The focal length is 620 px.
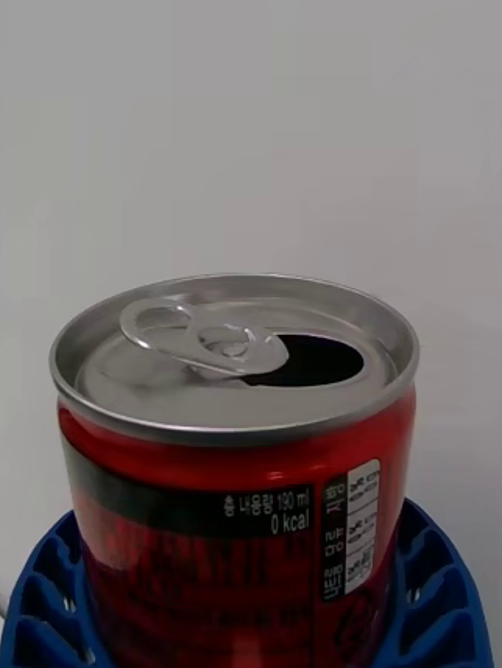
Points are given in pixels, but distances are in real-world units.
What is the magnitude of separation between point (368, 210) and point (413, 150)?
2.4 centimetres

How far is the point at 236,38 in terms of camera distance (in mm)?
204

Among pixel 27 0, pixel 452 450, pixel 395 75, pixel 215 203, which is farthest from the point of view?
pixel 27 0

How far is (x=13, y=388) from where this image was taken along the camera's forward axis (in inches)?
15.37

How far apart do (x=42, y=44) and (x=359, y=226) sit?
0.176 metres

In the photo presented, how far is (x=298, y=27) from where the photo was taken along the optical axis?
0.189m

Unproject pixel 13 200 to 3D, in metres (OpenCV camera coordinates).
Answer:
(-0.127, -0.072, 0.323)

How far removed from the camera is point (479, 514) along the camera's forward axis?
0.672 ft

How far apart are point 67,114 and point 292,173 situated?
125 millimetres

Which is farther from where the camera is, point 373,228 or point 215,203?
point 215,203

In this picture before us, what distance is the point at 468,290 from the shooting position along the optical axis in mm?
183

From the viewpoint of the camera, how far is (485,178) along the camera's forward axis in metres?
0.170

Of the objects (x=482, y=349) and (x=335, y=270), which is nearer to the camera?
(x=482, y=349)

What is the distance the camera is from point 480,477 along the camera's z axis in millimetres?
200

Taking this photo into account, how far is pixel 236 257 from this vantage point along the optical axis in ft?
0.773

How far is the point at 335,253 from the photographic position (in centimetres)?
20.7

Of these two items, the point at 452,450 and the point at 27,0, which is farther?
the point at 27,0

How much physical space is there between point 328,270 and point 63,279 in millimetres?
161

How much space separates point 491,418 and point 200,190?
13.3 centimetres

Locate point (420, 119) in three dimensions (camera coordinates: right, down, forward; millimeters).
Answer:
(49, -63, 175)

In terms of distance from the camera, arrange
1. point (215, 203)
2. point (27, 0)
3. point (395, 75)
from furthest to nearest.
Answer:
point (27, 0) > point (215, 203) > point (395, 75)

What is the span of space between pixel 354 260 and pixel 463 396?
0.055m

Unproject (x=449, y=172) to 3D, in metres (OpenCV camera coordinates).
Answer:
(0.057, -0.047, 0.175)
